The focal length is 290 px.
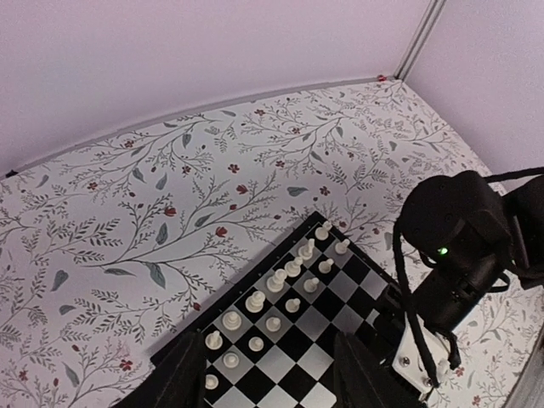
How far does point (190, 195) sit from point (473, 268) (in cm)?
34.5

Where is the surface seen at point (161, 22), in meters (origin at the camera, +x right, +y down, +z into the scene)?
(-0.155, -0.255, 0.345)

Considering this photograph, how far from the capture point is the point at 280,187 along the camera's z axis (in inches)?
16.87

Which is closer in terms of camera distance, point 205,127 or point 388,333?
point 388,333

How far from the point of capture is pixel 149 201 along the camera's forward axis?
14.66 inches

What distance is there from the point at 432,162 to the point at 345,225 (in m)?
0.293

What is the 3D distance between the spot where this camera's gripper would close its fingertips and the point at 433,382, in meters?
0.143

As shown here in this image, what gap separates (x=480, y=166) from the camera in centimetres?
59.5

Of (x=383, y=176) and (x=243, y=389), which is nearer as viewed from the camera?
(x=243, y=389)

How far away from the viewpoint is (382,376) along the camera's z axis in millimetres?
64

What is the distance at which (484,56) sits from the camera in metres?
0.540

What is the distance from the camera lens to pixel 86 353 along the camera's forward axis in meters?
0.248

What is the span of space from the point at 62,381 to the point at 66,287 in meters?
0.114

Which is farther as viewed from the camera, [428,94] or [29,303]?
[428,94]

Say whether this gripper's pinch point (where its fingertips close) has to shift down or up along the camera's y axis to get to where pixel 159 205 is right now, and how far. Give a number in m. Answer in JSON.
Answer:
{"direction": "up", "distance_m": 0.045}

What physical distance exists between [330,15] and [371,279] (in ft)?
1.602

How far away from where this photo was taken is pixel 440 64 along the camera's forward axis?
664 millimetres

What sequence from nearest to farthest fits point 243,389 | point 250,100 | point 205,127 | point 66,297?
point 243,389, point 66,297, point 205,127, point 250,100

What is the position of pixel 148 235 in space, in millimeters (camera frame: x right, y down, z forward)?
(-154, 46, 344)

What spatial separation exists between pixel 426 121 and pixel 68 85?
0.752 m

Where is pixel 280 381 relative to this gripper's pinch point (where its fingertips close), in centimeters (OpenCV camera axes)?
(1.1, 13.8, 17.0)

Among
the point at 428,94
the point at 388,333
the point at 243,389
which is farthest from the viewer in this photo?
the point at 428,94

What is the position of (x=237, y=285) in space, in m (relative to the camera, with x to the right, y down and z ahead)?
(-0.036, 0.096, 0.318)

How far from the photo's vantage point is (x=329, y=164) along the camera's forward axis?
1.560 ft

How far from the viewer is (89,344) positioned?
25.4cm

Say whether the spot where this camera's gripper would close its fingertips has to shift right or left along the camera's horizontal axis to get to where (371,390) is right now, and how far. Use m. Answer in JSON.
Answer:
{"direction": "right", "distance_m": 0.026}

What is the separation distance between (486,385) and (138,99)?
0.725 meters
